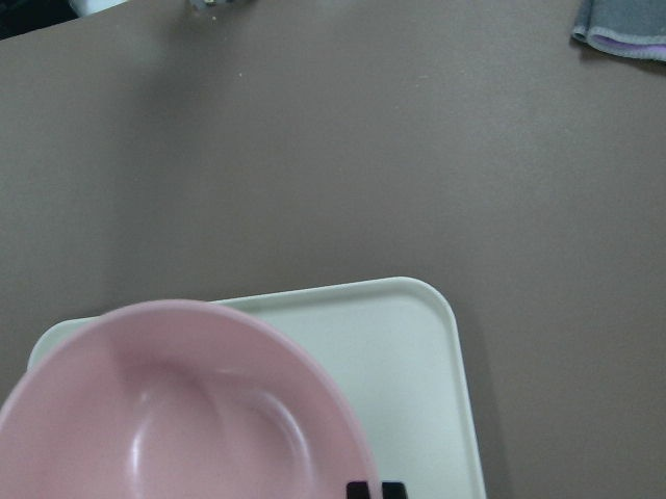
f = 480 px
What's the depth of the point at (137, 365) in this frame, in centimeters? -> Looks like 20.7 centimeters.
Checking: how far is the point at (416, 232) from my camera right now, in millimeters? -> Maybe 310 millimeters.
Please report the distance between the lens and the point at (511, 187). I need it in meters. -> Approximately 0.306 meters.
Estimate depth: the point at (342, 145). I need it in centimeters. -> Roughly 33.4 centimeters from the viewpoint.
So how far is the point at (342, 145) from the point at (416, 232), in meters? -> Looks like 0.081 meters.
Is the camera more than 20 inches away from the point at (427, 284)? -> No.
